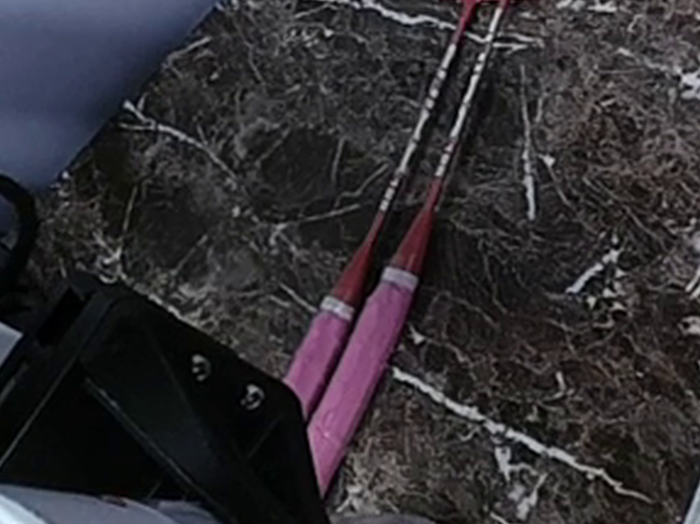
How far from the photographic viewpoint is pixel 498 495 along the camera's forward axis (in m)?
0.457

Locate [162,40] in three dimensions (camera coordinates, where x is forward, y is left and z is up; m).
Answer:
(0.760, 0.176, 0.211)

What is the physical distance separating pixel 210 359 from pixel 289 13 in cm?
52.7

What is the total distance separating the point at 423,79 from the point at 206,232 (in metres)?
0.196

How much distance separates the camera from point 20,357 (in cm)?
19.8

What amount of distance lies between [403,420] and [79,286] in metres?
0.325

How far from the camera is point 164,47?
2.518ft

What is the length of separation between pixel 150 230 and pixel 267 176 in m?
0.106

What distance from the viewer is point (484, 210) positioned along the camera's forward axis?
532 millimetres

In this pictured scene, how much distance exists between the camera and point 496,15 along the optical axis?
569mm

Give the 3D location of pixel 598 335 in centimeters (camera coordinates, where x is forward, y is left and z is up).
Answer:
(47.0, -14.4, -4.3)

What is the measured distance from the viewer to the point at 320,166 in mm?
598

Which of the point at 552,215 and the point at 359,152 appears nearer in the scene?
the point at 552,215

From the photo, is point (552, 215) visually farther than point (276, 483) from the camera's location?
Yes

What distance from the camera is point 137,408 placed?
0.181 m

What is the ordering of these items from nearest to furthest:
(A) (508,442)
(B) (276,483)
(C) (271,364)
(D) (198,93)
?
(B) (276,483)
(A) (508,442)
(C) (271,364)
(D) (198,93)

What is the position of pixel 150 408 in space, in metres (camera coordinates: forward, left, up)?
(0.182, 0.044, -0.033)

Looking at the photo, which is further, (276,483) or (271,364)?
(271,364)

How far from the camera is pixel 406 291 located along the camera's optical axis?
514 millimetres

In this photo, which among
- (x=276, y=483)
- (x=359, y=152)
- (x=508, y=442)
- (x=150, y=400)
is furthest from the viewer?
(x=359, y=152)

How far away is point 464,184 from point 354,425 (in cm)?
17.1

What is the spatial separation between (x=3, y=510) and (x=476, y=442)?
403mm

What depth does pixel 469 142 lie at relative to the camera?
555 mm
